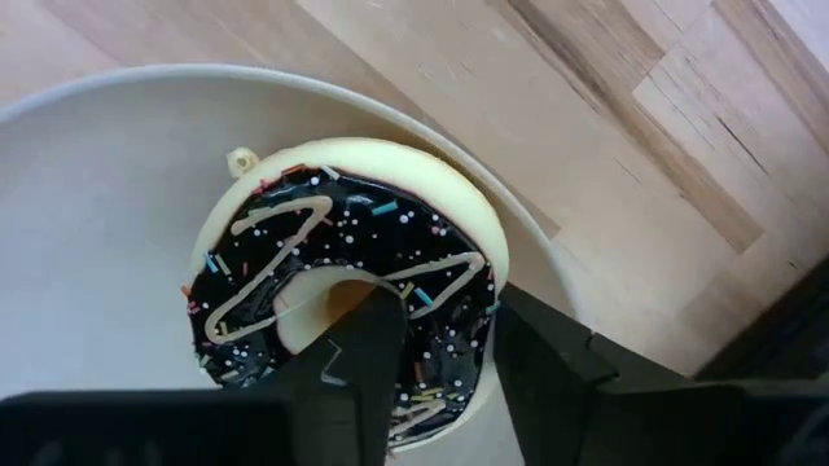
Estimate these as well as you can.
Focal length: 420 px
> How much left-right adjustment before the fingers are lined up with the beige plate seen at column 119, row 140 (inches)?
Probably 3.2 inches left.
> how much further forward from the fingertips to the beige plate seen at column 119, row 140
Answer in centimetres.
Around 0.6 centimetres to go.
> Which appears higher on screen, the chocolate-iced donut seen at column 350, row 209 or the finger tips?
In the picture, the chocolate-iced donut seen at column 350, row 209 appears higher than the finger tips.
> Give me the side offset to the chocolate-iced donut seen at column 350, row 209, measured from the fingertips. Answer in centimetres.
2.3 centimetres left to line up with the chocolate-iced donut seen at column 350, row 209.
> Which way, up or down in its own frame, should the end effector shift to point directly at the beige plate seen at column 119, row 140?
In the end effector's frame, the vertical direction toward the beige plate seen at column 119, row 140 is up.
